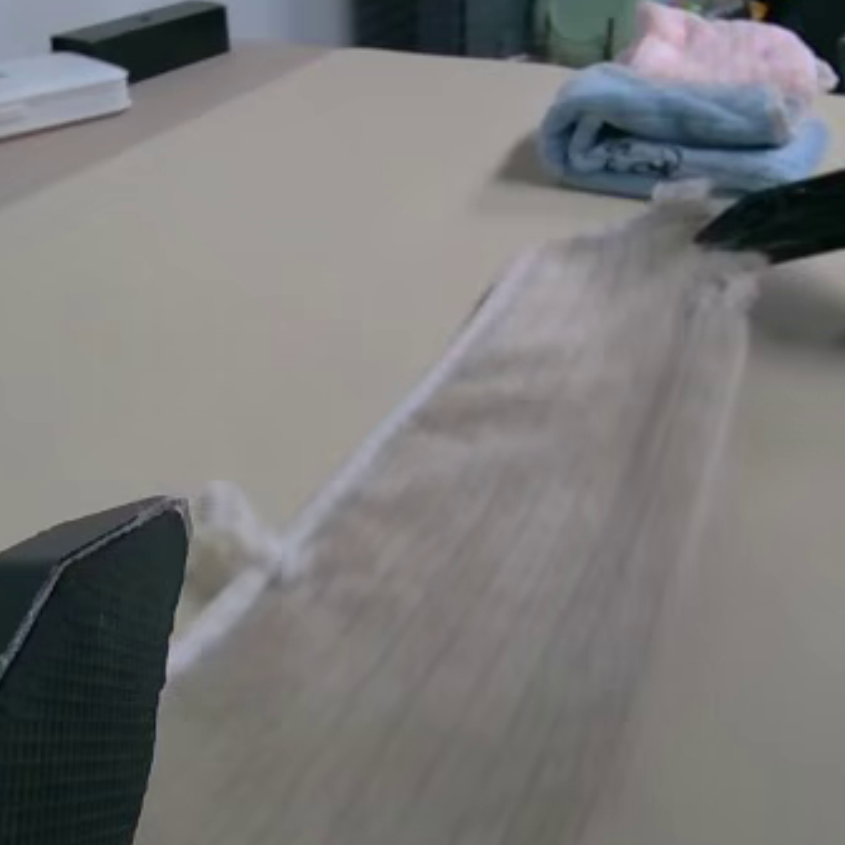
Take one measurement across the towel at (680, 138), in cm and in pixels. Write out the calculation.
Physical span ≈ 15.4 cm
Endpoints: (544, 120), (820, 157)
Span in pixels = √((820 − 544)² + (157 − 120)²) = 278 px
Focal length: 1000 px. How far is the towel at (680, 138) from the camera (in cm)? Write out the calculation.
Depth = focal length × physical span ÷ span in pixels = 1000 × 15.4 ÷ 278 = 55.4 cm
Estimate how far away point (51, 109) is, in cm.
64.6
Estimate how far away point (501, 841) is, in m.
0.20
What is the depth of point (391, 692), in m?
0.23
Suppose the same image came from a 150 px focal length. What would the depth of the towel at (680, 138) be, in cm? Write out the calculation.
Depth = focal length × physical span ÷ span in pixels = 150 × 15.4 ÷ 278 = 8.3 cm
